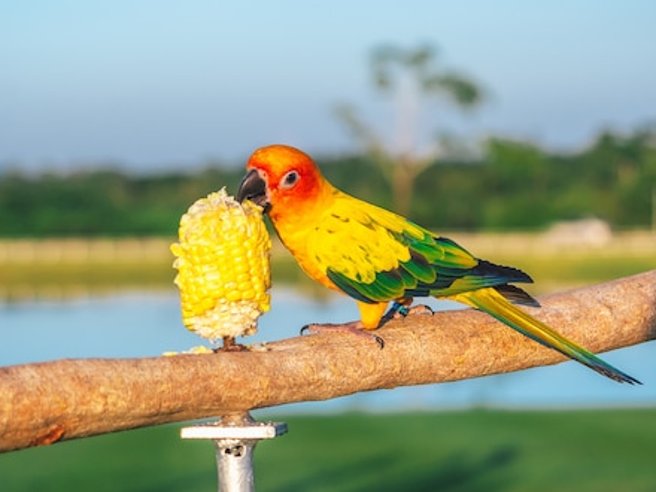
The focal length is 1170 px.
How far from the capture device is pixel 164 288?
21.4 metres

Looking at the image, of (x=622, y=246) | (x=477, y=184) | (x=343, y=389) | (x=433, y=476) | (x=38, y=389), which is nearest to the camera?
(x=38, y=389)

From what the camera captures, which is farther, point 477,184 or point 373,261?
point 477,184

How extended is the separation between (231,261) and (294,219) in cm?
30

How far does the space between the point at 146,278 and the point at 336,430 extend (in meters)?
14.9

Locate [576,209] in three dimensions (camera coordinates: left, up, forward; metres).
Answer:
(-6.32, 0.93, 29.79)

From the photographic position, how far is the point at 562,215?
29.7 m

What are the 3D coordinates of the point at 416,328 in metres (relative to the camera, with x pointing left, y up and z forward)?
(-0.19, -0.17, 2.45)

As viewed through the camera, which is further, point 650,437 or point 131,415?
point 650,437

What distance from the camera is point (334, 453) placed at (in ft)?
27.3

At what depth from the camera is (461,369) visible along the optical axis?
247 cm

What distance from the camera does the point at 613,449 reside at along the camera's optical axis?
8.11 meters

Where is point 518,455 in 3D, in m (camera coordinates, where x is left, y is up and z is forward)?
(-1.31, -1.44, 8.10)

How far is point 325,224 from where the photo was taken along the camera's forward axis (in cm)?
240

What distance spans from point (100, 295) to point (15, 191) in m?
14.0

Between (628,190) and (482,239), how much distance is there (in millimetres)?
7169

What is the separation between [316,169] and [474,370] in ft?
1.86

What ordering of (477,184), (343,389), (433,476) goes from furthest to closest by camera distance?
(477,184)
(433,476)
(343,389)

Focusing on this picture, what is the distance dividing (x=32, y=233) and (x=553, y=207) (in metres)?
14.3

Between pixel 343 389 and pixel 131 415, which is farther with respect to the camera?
pixel 343 389

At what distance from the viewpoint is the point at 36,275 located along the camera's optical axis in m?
25.0

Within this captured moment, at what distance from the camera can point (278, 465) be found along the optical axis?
26.0ft

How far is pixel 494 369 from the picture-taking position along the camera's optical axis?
8.37 feet
